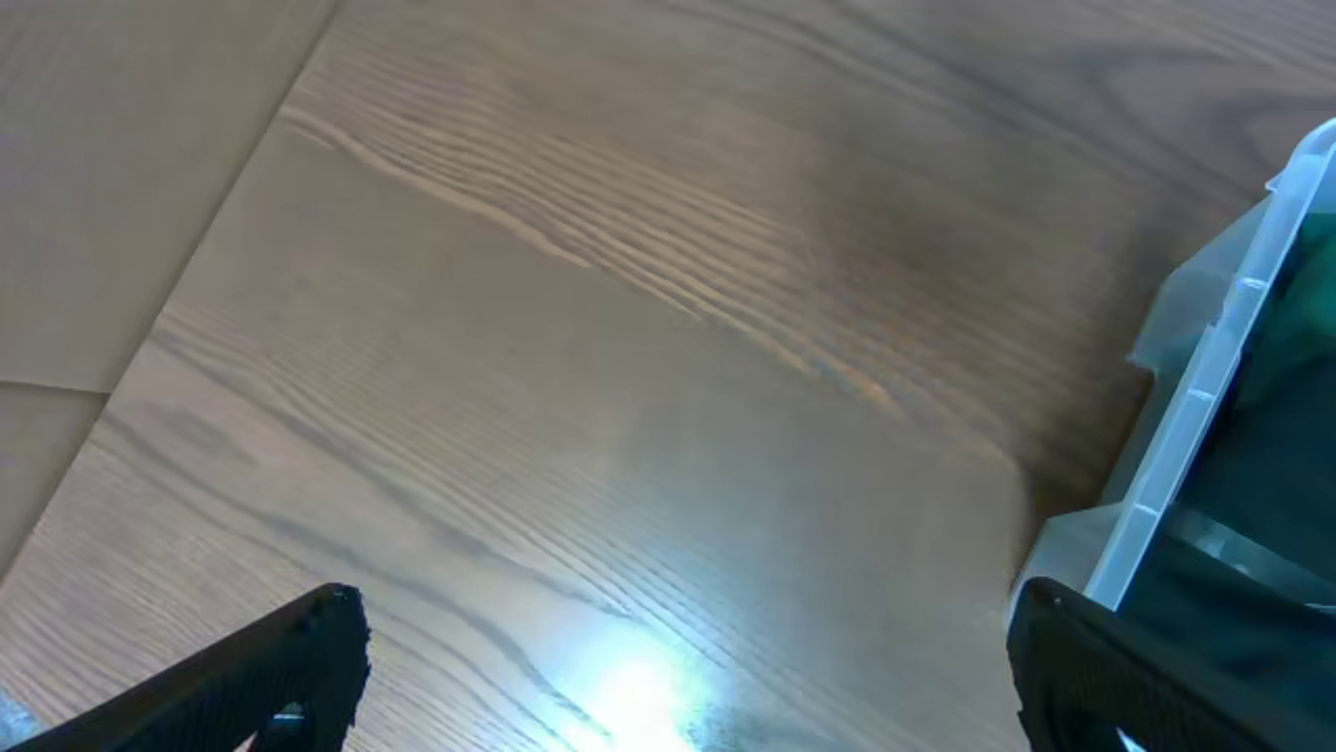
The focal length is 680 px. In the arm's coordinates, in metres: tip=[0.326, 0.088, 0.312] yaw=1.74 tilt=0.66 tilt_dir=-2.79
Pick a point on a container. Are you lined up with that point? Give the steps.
Container: pixel (1234, 333)
Where the gripper would land if lowered vertically: (743, 533)
Offset right in the image ~ 0.199 m
Offset up in the image ~ 0.086 m
Image right, in the arm's axes = (cos(yaw), sin(yaw)) = (cos(1.74), sin(1.74)) = (-0.168, 0.986)
Image up, in the arm's axes = (-sin(yaw), cos(yaw)) = (-0.986, -0.168)
Move = offset right * image right + offset up * image up = 0.199 * (-0.168, 0.986) + 0.086 * (-0.986, -0.168) = (-0.118, 0.182) m
New position = tip + move = (0.326, 0.088) + (-0.118, 0.182) = (0.208, 0.270) m
Length of the move = sqrt((-0.118)**2 + 0.182**2) = 0.217 m
Lined up (within 0.02 m)? 0.217 >= 0.02, so no
